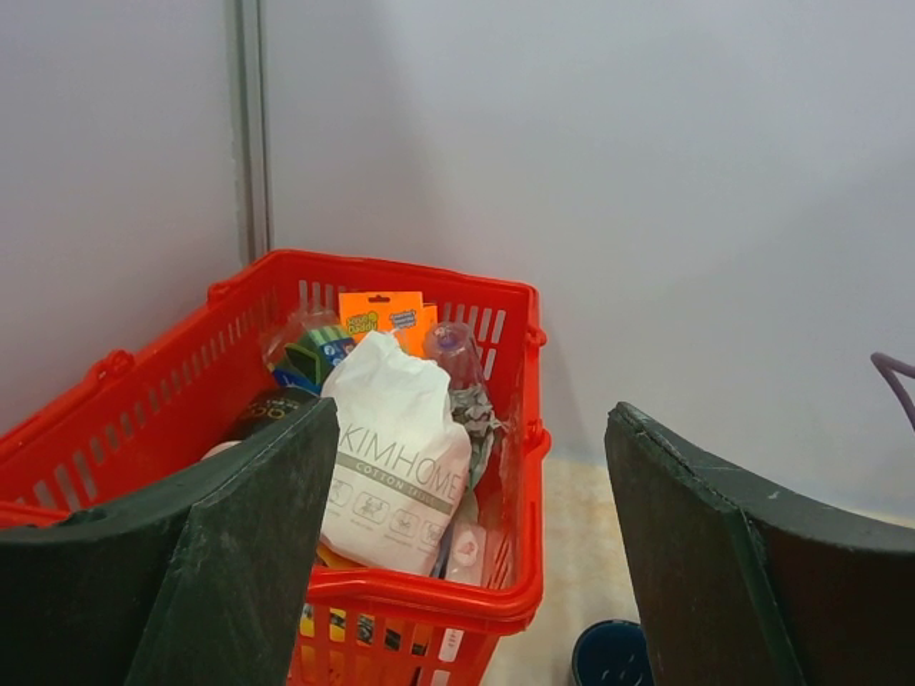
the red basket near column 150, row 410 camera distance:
43.5 cm.
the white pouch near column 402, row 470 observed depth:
39.4 cm.
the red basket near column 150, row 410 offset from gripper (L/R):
Left 24.9 cm.
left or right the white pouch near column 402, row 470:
Left.
